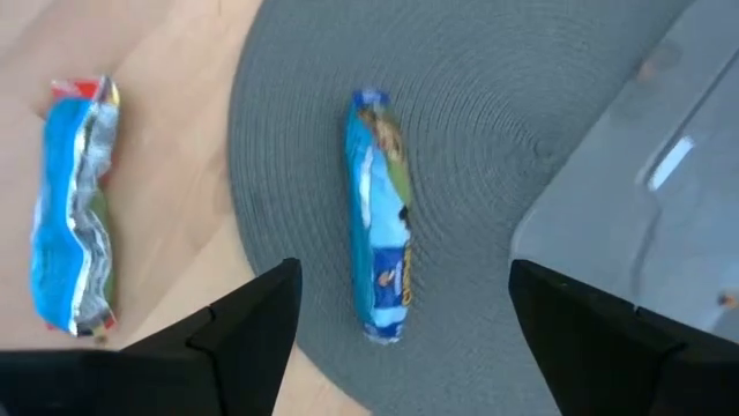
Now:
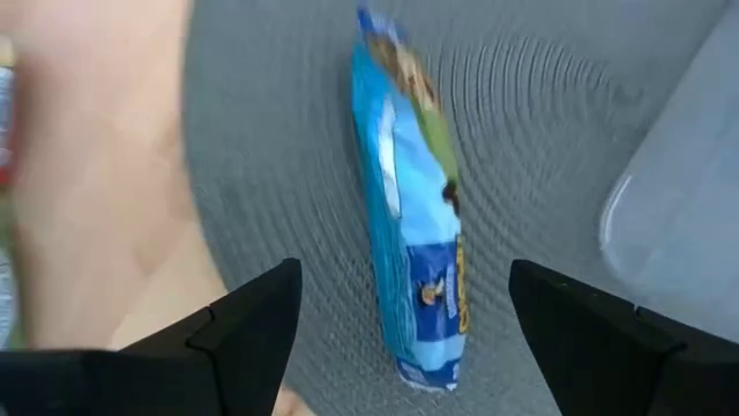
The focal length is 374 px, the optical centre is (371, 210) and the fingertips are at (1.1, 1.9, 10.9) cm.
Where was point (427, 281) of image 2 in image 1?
[384, 271]
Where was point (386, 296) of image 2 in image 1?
[357, 278]
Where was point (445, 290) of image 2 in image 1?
[394, 278]
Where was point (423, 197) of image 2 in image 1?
[386, 215]
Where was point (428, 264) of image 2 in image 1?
[386, 260]
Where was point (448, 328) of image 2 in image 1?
[395, 302]
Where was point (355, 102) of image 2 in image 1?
[346, 149]
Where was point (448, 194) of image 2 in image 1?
[403, 215]
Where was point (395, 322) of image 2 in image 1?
[362, 296]
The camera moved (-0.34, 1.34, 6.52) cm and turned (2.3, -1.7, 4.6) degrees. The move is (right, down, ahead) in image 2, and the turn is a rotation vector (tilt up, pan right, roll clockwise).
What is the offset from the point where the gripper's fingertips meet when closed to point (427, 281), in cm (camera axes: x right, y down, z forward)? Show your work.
Match in image 1: (384, 271)
Lens distortion: small
Corrected for the turn = (384, 271) rotated by (-2.3, 1.7, -4.6) degrees = (401, 285)
Parallax in x = 401 - 427 = -26 px
Pixels from centre = 401 - 371 = 30 px
Depth = (focal length * move right - pixels from centre * move ahead) / parallax = (374 * (-0.34) - 30 * 6.52) / (-26) = (-127.16 - 195.6) / (-26) = -322.76 / (-26) = 12.4 cm
Right of the camera = (x - centre x) * depth / focal length = (427 - 371) * 12.4 / 374 = 1.9 cm
Down from the camera = (y - centre y) * depth / focal length = (281 - 210) * 12.4 / 374 = 2.4 cm
Offset = (right, down, depth) - fingertips = (1.9, 2.4, 12.4) - (1.1, 1.9, 10.9) = (0.8, 0.5, 1.5) cm
Would the fingertips close on that exact spot? maybe
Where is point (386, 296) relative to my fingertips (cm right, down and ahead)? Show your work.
Match in image 1: (357, 278)
Lens distortion: small
Corrected for the turn = (357, 278) rotated by (-2.3, 1.7, -4.6) degrees = (374, 294)
Parallax in x = 374 - 386 = -12 px
Pixels from centre = 374 - 371 = 3 px
Depth = (focal length * move right - pixels from centre * move ahead) / parallax = (374 * (-0.34) - 3 * 6.52) / (-12) = (-127.16 - 19.56) / (-12) = -146.72 / (-12) = 12.2 cm
Right of the camera = (x - centre x) * depth / focal length = (386 - 371) * 12.2 / 374 = 0.5 cm
Down from the camera = (y - centre y) * depth / focal length = (296 - 210) * 12.2 / 374 = 2.8 cm
Offset = (right, down, depth) - fingertips = (0.5, 2.8, 12.2) - (1.1, 1.9, 10.9) = (-0.6, 0.9, 1.3) cm
Would the fingertips close on that exact spot? maybe
